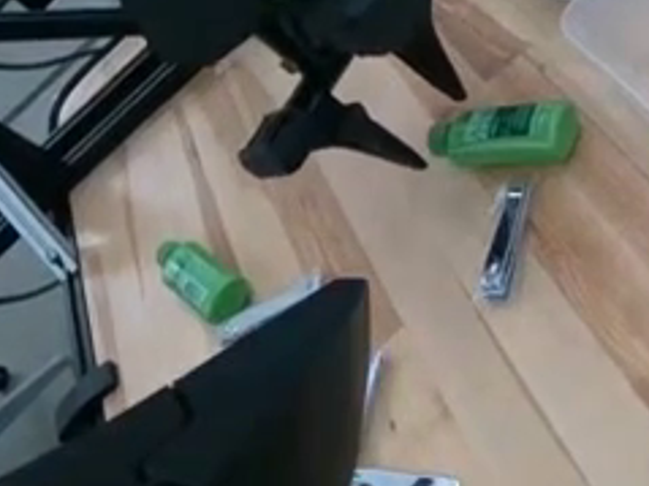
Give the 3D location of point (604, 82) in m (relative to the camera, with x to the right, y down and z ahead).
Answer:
(0.172, -0.098, 0.516)

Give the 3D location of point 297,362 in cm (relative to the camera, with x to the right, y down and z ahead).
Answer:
(-0.2, 1.1, 8.3)

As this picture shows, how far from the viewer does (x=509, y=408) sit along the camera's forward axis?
0.459 meters

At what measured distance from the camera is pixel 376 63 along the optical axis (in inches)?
26.58

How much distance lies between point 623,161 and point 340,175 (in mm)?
223

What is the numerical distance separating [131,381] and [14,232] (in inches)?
11.49

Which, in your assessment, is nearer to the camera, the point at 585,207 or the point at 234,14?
the point at 234,14

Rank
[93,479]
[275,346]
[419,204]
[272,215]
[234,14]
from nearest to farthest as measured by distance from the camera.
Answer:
1. [93,479]
2. [275,346]
3. [234,14]
4. [419,204]
5. [272,215]

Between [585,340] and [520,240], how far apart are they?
3.02 inches

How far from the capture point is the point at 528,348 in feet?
1.535

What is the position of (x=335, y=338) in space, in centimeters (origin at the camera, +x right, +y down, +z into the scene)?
(0.1, 0.9, 9.0)

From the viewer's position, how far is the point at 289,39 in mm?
494

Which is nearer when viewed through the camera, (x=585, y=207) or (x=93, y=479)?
(x=93, y=479)

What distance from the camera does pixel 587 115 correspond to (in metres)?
0.513

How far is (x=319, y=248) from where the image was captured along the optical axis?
61.6cm

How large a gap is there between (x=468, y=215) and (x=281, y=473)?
1.550 ft

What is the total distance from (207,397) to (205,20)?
1.204 ft

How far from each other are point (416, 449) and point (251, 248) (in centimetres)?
23.2

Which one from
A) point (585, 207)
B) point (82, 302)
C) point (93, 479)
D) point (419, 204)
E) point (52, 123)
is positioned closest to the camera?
point (93, 479)

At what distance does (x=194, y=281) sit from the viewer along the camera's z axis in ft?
2.116

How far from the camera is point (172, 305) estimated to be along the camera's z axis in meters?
0.694

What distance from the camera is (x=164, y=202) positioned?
2.535 ft

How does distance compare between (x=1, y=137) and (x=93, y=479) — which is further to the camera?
(x=1, y=137)
